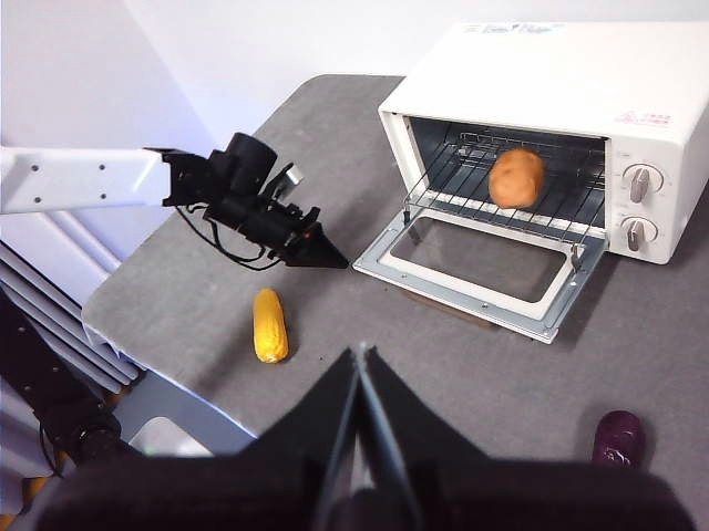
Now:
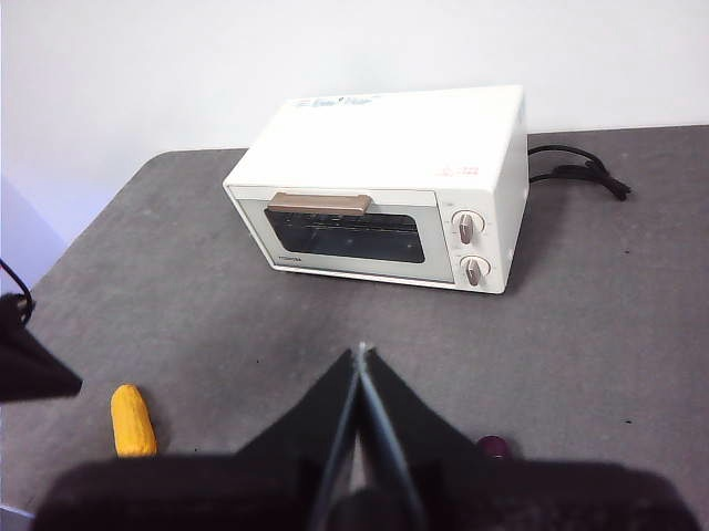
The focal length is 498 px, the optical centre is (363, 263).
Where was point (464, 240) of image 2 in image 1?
[634, 198]
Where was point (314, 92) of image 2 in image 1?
[482, 18]
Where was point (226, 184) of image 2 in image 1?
[380, 110]
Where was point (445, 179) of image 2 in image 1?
[627, 126]
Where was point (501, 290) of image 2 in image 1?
[664, 261]
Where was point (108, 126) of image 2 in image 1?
[273, 44]
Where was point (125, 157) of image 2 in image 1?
[285, 76]
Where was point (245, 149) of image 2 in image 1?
[401, 77]
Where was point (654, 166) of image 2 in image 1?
out of view
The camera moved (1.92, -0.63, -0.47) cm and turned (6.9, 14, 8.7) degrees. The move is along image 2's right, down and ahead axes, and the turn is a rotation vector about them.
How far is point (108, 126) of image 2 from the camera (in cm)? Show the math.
In image 1: (273, 44)
Lens distortion: small
With the camera's turn undone = (273, 44) rotated by (-6.9, -14, -8.7) degrees = (116, 123)
Parallax in x = 116 - 108 = 8 px, too small to triangulate
Depth ≈ 120.3 cm
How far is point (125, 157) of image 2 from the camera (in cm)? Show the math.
In image 1: (285, 76)
Lens distortion: small
With the camera's turn undone = (285, 76) rotated by (-6.9, -14, -8.7) degrees = (134, 154)
Parallax in x = 134 - 125 = 9 px, too small to triangulate
Depth ≈ 126.9 cm
